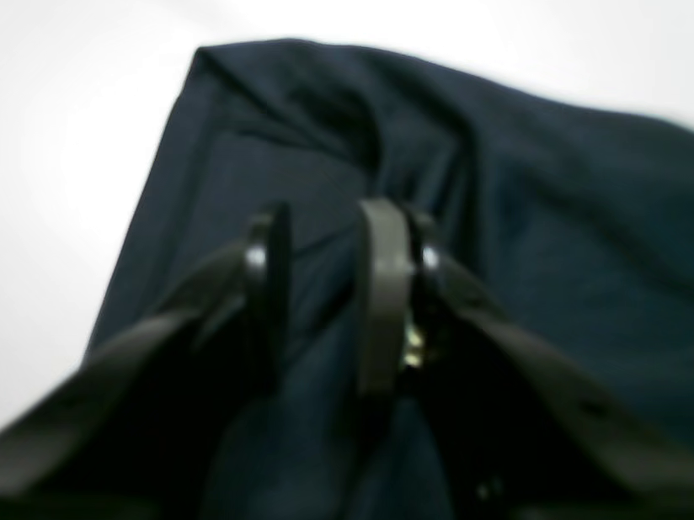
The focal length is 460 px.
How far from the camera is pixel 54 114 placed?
182 mm

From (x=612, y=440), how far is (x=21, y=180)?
0.671 feet

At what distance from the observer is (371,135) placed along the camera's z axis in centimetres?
17.2

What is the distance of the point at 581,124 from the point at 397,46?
82 mm

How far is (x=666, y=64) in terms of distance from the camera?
19.4cm

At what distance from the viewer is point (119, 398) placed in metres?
0.059

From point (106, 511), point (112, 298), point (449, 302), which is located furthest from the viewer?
point (112, 298)

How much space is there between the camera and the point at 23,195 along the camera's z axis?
0.563 feet

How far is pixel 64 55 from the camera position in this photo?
191 mm

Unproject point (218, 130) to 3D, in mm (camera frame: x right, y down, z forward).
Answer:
(-49, -50, 174)

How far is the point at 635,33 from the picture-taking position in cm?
20.0

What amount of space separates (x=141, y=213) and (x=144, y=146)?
0.031 meters

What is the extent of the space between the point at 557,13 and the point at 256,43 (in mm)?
131

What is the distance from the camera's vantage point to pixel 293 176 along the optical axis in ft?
0.558

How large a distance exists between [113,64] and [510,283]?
18.3cm

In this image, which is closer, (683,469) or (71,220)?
(683,469)

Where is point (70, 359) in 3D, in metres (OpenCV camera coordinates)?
(-0.095, 0.034, 0.153)

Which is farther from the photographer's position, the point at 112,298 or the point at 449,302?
the point at 112,298

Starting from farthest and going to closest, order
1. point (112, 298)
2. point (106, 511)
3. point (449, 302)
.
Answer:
point (112, 298) → point (449, 302) → point (106, 511)

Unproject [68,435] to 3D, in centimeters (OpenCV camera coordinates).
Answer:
(-3.3, 2.1, 5.3)

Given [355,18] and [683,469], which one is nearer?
[683,469]

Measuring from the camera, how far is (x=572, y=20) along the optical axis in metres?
0.201

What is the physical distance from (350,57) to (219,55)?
54 mm
